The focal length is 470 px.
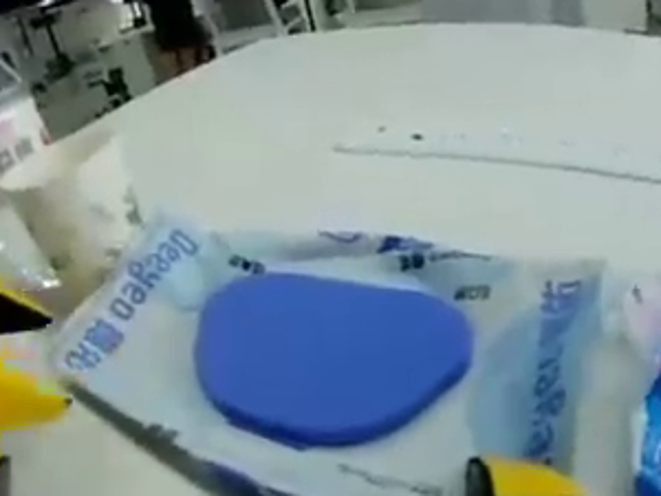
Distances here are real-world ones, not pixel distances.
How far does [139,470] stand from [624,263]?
8.80 inches

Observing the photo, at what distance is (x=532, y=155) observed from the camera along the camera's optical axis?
28.7 cm

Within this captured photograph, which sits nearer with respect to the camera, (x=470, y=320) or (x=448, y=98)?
(x=470, y=320)

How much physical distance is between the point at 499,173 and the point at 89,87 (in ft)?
17.011

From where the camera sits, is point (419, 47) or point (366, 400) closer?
point (366, 400)

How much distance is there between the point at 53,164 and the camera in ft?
0.704

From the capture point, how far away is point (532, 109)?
1.183ft

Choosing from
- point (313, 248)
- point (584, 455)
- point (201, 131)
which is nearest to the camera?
point (584, 455)

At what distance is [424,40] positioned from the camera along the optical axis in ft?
2.189

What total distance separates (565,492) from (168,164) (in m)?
0.383

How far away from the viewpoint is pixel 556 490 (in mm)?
85

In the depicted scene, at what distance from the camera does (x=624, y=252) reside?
7.65 inches

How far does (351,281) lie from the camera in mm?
195

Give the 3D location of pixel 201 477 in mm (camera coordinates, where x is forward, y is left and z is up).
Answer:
(134, 40, -76)

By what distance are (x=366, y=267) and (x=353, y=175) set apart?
115 mm

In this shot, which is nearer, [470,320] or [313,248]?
[470,320]

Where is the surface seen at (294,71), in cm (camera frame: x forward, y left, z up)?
(60.5, 4.3, 24.3)

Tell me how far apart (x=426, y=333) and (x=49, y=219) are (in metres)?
0.164

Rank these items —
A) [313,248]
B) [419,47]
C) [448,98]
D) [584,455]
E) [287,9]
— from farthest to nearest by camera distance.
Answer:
1. [287,9]
2. [419,47]
3. [448,98]
4. [313,248]
5. [584,455]

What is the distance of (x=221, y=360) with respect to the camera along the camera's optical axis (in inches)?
6.39

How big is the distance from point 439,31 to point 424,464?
29.57 inches

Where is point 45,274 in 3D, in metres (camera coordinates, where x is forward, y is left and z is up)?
(0.258, 0.183, -0.017)

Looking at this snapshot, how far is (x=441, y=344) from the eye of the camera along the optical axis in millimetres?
155
